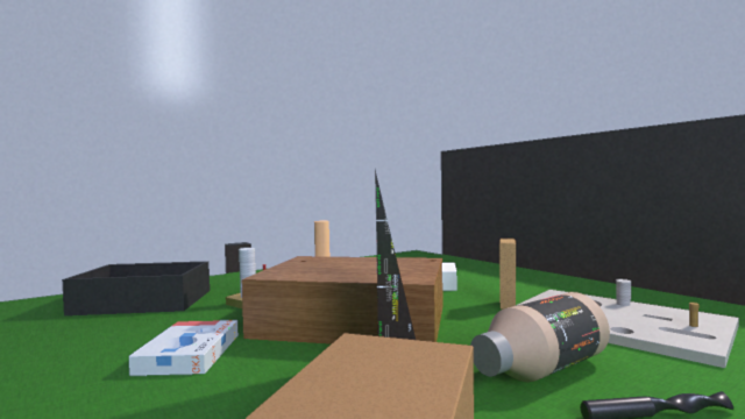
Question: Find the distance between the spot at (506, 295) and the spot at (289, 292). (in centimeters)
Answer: 26.9

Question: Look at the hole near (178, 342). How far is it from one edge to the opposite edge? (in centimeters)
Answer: 3.1

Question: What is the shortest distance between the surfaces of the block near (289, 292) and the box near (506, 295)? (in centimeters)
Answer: 7.1

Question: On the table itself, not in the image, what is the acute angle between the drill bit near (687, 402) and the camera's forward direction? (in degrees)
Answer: 85

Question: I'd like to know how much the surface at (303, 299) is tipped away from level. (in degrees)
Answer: 90

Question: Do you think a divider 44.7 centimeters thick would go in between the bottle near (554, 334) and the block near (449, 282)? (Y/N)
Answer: N

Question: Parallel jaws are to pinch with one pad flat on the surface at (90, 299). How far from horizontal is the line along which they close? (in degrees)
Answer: 0

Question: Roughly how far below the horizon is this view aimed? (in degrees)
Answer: 3

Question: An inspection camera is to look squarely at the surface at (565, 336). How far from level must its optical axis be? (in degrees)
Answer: 19

